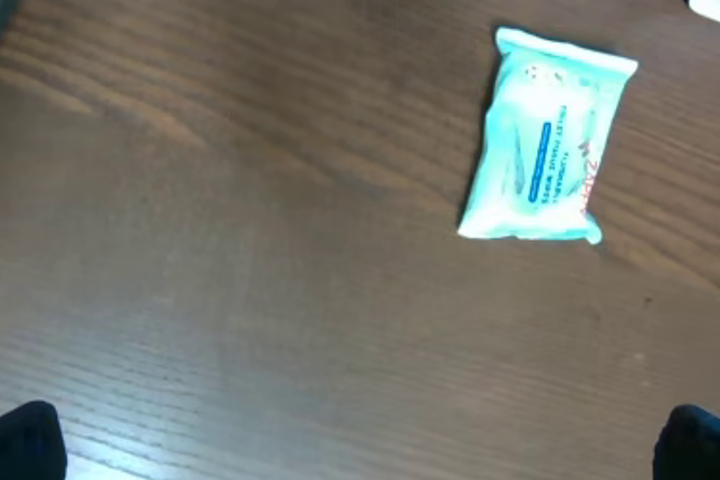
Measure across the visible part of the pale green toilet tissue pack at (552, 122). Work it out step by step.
Real size ≈ 12.1 cm
Edges: (530, 239), (567, 45)
Size in pixels = √((567 - 530)² + (239 - 45)²) = 197 px
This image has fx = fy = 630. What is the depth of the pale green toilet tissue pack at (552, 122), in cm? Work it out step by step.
Distance = focal length × real size / size in pixels = 630 × 12.1 / 197 = 38.7 cm
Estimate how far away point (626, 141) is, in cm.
41.1
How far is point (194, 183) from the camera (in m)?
0.348
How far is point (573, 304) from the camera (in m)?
0.393
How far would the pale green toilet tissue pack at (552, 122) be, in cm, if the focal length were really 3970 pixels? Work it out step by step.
Distance = focal length × real size / size in pixels = 3970 × 12.1 / 197 = 243.8 cm
